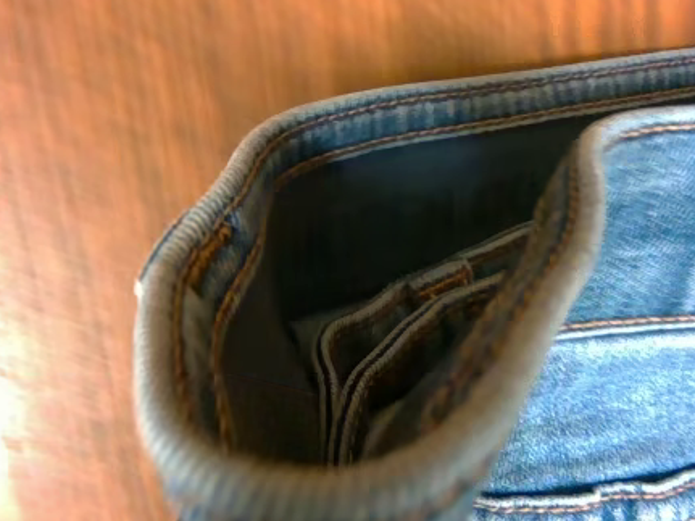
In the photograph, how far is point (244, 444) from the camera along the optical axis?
7.6 cm

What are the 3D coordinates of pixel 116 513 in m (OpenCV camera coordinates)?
(-0.053, 0.058, 0.117)

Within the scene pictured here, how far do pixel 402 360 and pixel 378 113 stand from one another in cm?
5.2

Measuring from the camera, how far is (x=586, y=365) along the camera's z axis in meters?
0.131

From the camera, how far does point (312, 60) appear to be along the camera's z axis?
0.343 ft

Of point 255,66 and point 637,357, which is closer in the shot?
point 255,66

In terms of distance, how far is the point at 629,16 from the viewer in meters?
0.119

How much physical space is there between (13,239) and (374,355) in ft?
0.255

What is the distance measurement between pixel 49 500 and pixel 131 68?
95mm

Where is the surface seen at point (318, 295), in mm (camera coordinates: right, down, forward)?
(-6, 8, 113)

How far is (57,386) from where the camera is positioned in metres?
0.109

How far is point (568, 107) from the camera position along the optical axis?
0.118 meters

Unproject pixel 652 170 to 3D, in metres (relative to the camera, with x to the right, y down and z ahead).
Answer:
(0.069, -0.021, 0.122)

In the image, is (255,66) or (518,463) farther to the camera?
(518,463)

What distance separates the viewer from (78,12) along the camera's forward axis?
9.6 cm

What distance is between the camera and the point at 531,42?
0.374 feet

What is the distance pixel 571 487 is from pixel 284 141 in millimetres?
115

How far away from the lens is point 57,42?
0.096m

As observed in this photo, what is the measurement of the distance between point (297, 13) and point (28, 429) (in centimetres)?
10.4

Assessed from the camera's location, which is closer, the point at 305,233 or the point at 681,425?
the point at 305,233

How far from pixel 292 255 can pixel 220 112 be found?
0.106 feet
